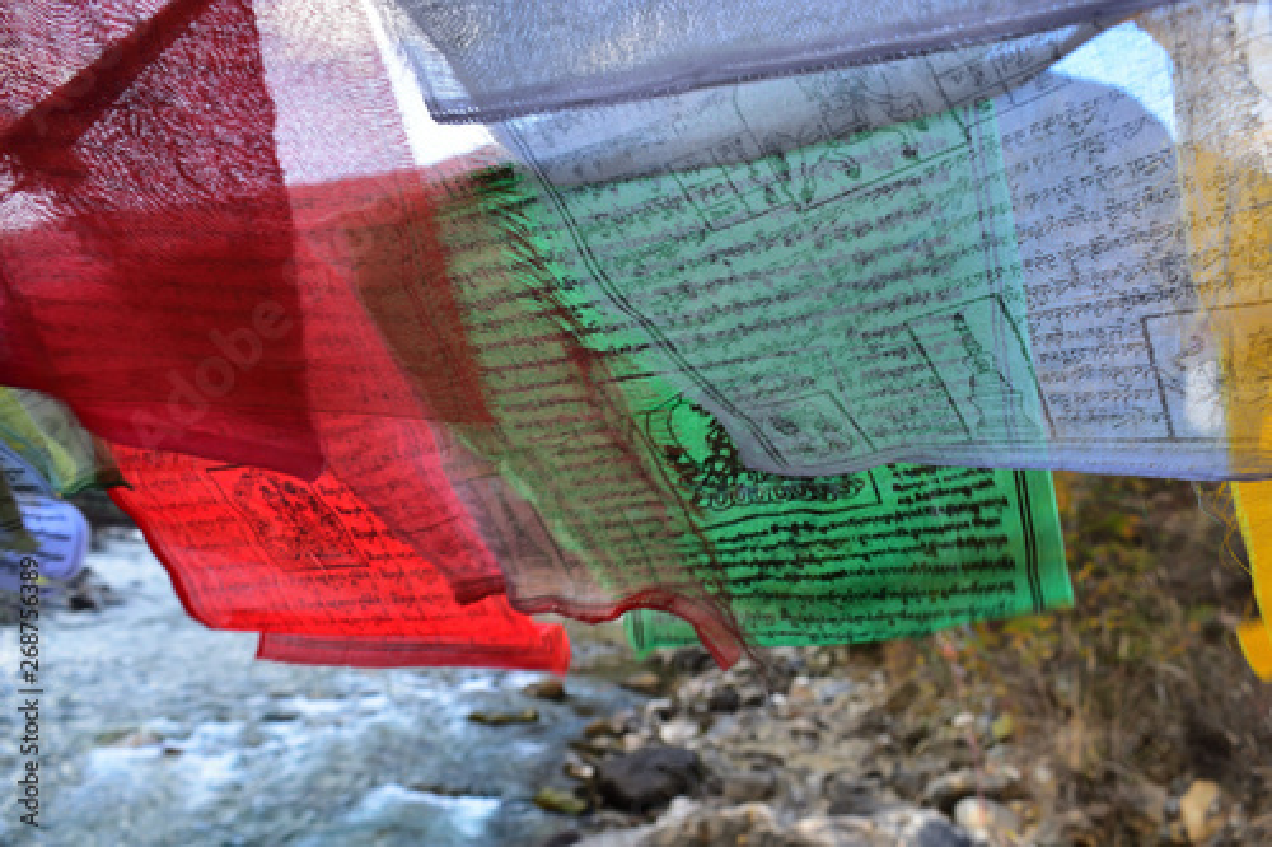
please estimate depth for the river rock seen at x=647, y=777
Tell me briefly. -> Depth: 4.74m.
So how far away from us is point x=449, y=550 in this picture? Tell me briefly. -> Looks like 1.84m.
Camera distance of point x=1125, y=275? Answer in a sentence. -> It's 1.31m away.
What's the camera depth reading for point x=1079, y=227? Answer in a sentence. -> Its depth is about 1.31m.
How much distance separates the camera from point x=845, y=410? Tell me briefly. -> 1.50m from the camera.
